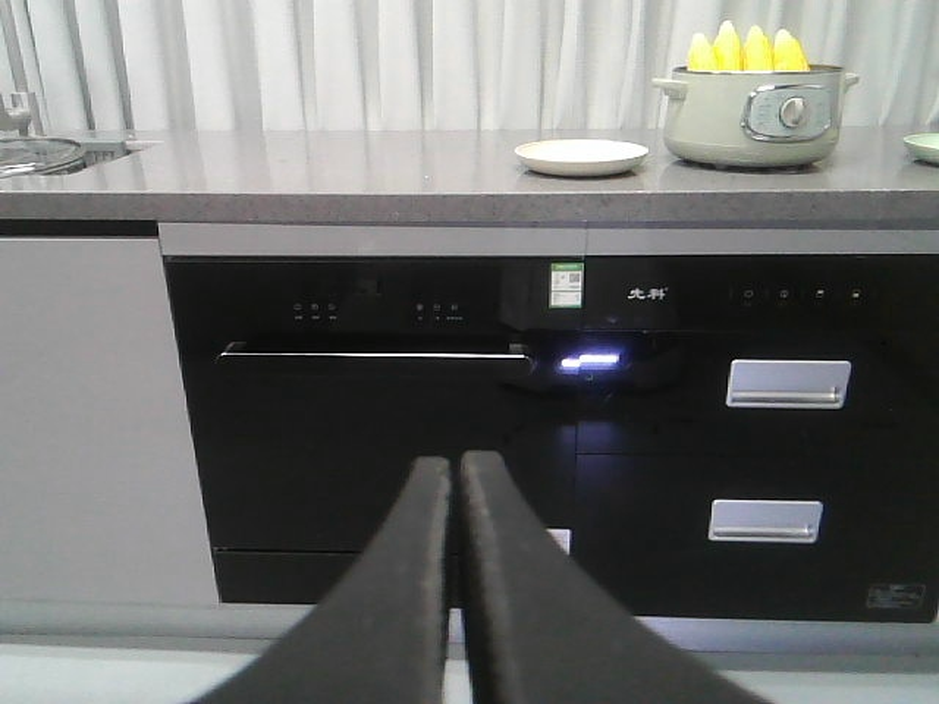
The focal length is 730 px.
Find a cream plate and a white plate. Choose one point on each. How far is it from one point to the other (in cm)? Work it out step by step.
Cream plate: at (925, 145), depth: about 104.3 cm
White plate: at (575, 165), depth: about 99.9 cm
Offset across the image: about 50.5 cm
Depth offset = 104.3 - 99.9 = 4.4 cm
Total distance = sqrt(offset across the image^2 + depth offset^2) = sqrt(50.5^2 + 4.4^2) = 50.7 cm
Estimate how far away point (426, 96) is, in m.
1.545
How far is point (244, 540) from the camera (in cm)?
118.5
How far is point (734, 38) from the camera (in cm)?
113.6
